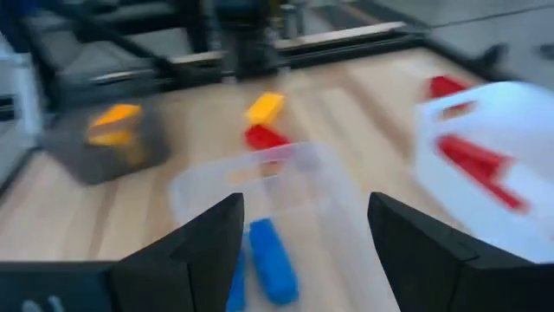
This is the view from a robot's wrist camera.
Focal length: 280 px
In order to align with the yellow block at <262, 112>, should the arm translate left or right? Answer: Aligning the TCP with the yellow block at <262, 112> requires a shift to the left.
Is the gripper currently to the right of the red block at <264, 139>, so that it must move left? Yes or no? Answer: yes
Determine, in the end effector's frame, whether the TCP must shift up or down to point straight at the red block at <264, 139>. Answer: In gripper coordinates, pointing straight at the red block at <264, 139> requires the gripper to move down.
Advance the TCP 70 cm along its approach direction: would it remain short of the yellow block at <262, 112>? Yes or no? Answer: no
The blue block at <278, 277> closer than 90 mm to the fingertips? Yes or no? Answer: no
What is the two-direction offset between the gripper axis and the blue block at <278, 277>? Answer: In the gripper's frame, pointing the fingers straight at the blue block at <278, 277> calls for a shift of 1.2 cm to the left and 10.3 cm down.
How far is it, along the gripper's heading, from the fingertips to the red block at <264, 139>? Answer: Along where the gripper points, the separation between its tips and the red block at <264, 139> is 25.9 cm.
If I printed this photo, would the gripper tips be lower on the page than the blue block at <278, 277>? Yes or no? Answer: No.
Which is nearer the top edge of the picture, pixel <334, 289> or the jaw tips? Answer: The jaw tips are closer to the top edge than pixel <334, 289>.
